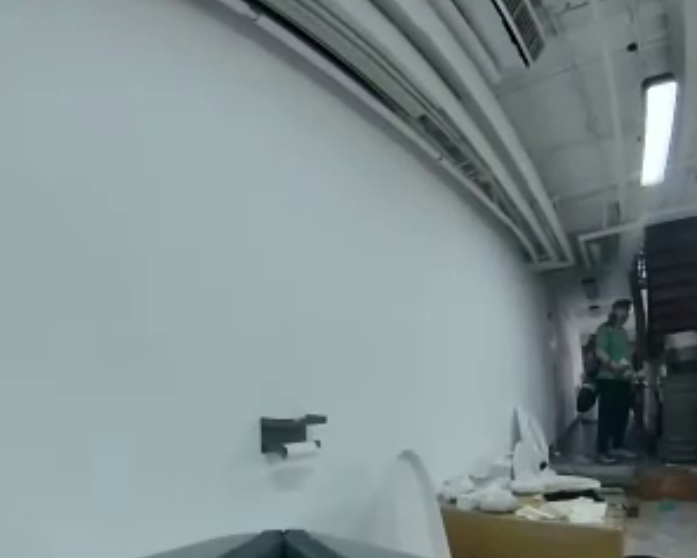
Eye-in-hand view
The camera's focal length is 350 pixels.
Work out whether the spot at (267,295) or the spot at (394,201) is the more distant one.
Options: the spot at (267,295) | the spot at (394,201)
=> the spot at (394,201)
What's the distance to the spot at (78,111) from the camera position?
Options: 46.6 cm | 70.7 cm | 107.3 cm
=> 70.7 cm
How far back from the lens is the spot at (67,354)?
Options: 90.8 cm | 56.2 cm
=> 56.2 cm
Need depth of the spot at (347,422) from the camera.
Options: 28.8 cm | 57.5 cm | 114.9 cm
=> 114.9 cm
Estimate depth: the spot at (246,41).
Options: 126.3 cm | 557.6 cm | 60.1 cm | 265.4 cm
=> 126.3 cm
